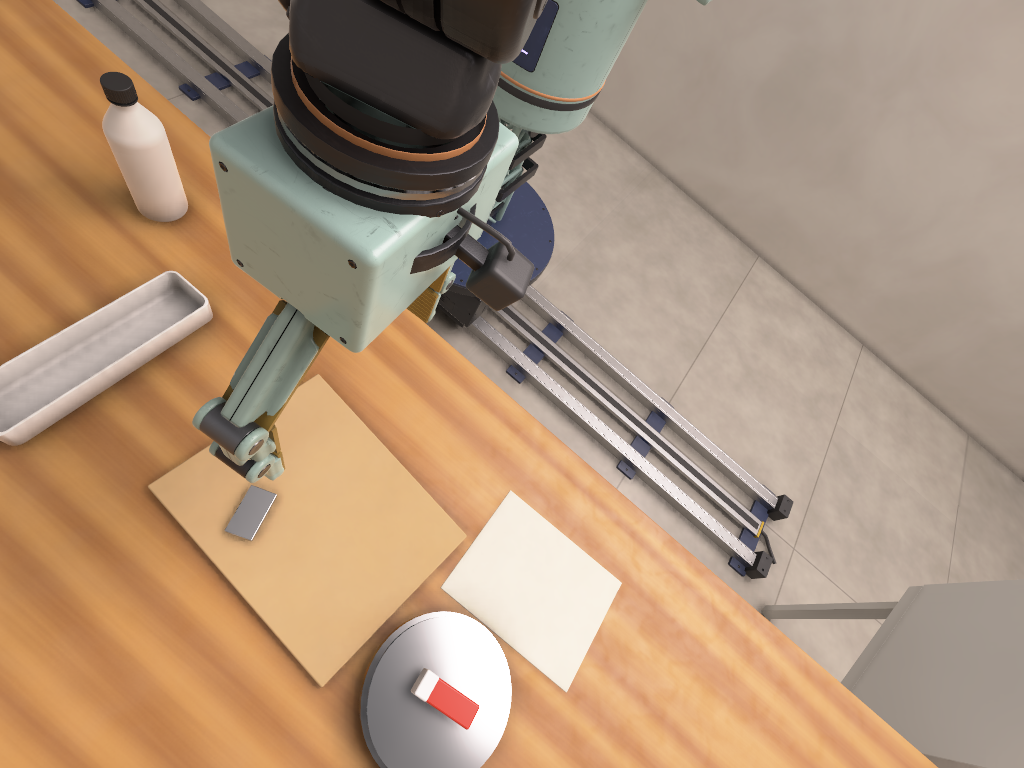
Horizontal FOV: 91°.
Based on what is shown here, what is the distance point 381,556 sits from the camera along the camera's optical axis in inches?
21.13

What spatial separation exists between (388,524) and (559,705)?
27.0 cm

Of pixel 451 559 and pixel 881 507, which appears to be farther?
pixel 881 507

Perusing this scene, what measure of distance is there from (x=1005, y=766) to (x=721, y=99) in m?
2.009

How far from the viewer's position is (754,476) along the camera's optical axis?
1.697m

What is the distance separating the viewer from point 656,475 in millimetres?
1520

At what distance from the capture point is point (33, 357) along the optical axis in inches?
19.29

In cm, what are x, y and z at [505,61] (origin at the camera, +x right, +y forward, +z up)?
(-0.2, 15.9, 10.2)

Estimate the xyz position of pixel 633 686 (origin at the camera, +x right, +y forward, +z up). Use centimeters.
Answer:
(14.0, 57.7, -34.8)

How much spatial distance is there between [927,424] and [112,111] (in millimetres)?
2737

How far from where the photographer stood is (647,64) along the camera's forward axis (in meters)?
1.963

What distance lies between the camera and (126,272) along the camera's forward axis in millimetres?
576

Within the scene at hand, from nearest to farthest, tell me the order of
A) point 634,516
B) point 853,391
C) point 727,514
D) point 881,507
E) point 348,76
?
point 348,76, point 634,516, point 727,514, point 881,507, point 853,391

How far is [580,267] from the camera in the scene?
1.821 m

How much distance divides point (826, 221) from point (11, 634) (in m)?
2.411

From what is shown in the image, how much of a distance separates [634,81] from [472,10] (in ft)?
7.418

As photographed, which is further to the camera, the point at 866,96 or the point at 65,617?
the point at 866,96

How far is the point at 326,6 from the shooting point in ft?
0.533

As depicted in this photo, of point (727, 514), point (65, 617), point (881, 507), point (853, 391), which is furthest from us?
point (853, 391)

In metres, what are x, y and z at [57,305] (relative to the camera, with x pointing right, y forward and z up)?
(-0.487, 0.538, 0.084)

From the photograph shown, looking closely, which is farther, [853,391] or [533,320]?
[853,391]

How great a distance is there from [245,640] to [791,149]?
220.7 centimetres

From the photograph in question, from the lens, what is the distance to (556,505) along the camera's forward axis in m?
0.636
